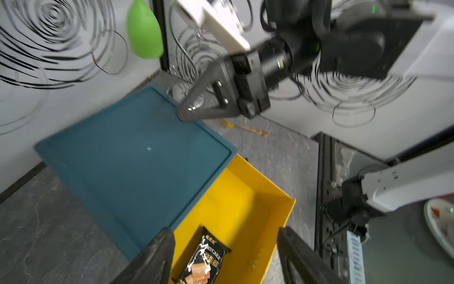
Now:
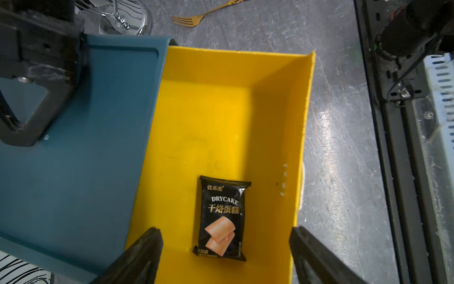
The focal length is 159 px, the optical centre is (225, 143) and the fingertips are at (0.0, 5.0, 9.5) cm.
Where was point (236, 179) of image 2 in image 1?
[224, 242]
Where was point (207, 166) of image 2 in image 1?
[211, 222]
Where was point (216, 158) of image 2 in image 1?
[219, 221]
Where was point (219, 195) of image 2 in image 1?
[210, 246]
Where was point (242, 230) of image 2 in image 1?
[213, 282]
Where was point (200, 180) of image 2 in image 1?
[202, 228]
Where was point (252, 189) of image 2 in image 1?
[230, 256]
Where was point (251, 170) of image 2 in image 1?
[236, 242]
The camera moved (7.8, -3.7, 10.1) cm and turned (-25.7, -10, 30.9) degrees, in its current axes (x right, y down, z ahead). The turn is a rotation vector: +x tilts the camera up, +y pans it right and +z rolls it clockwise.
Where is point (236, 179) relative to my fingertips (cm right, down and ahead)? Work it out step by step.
In image 1: (224, 242)
Lens distortion: small, but non-square pixels can throw off triangulation
Depth ≈ 17.7 cm
Right of the camera ≈ 1.2 cm
Down from the camera ≈ 3.7 cm
Offset = (right, down, depth) - fingertips = (1.2, 3.7, 17.7) - (0.0, 5.0, 9.5) = (1.2, -1.3, 8.2) cm
If I closed now, would that point be between the fingertips? no
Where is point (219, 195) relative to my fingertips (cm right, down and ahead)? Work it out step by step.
In image 1: (210, 246)
Lens distortion: small, but non-square pixels can throw off triangulation
Depth ≈ 16.8 cm
Right of the camera ≈ -0.6 cm
Down from the camera ≈ 5.2 cm
Offset = (right, down, depth) - fingertips = (-0.6, 5.2, 16.8) - (0.0, 5.0, 9.5) = (-0.6, 0.2, 7.3) cm
If I closed now, would that point be between the fingertips? no
